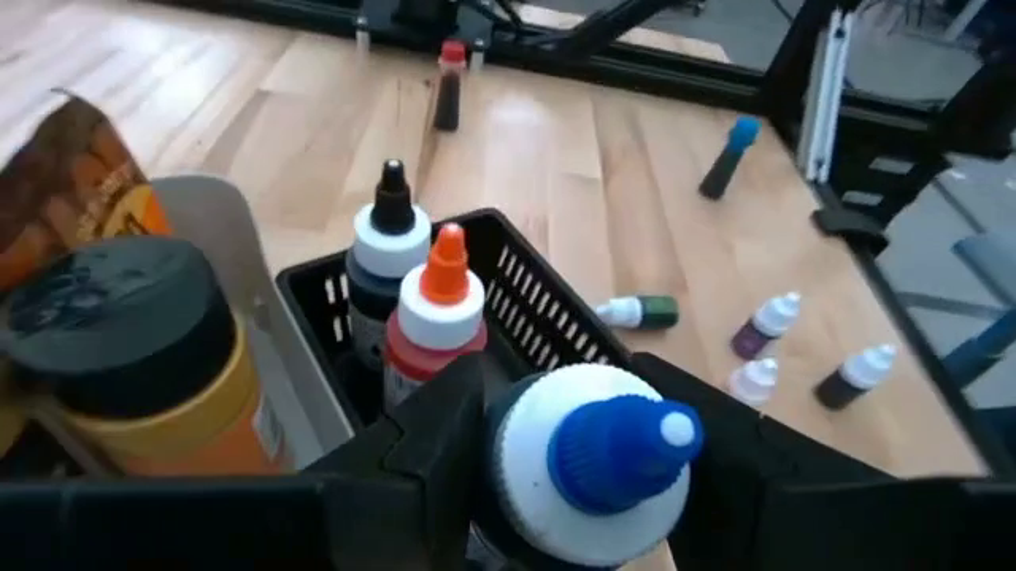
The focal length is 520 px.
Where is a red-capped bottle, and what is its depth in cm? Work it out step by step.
Pixel: (445, 300)
Edges: (392, 315), (481, 315)
Apparent span = 481 − 392 = 89 px
Real span ≈ 3.0 cm
Distance from the camera = focal length × real span / apparent span = 520 × 3.0 / 89 = 17.5 cm
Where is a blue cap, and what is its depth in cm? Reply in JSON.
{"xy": [611, 452], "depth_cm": 6.1}
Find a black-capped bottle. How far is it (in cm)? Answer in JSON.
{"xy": [388, 238], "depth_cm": 18.0}
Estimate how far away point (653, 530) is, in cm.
7.2
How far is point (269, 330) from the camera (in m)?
0.250
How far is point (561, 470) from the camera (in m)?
0.069
